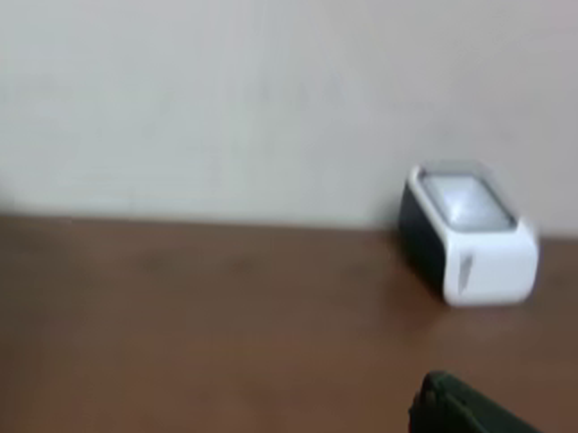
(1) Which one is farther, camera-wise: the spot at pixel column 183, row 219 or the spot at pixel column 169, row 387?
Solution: spot at pixel column 183, row 219
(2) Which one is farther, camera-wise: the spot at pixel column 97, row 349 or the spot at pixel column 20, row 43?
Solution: spot at pixel column 20, row 43
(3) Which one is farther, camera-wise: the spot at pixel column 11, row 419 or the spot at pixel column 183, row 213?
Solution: spot at pixel column 183, row 213
